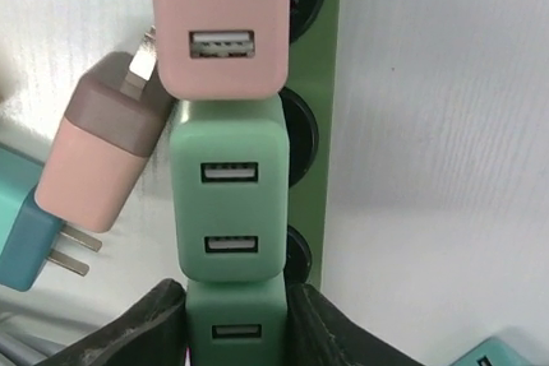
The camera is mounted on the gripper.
A gripper sweeps horizontally across the image from the left edge to the right edge. Which does it pass first, the green power strip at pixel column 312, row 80 or the teal plug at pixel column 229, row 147?

the teal plug

In a coordinate system for this image where y increases upward, would the green power strip get a higher y value than the teal plug?

yes

Which sideways nudge to the green power strip is the risky one with the teal plug nearby, left or right from the camera's view?

left

After a quarter turn clockwise of the image, which of the green power strip or the teal plug lies closer to the right edge?

the green power strip

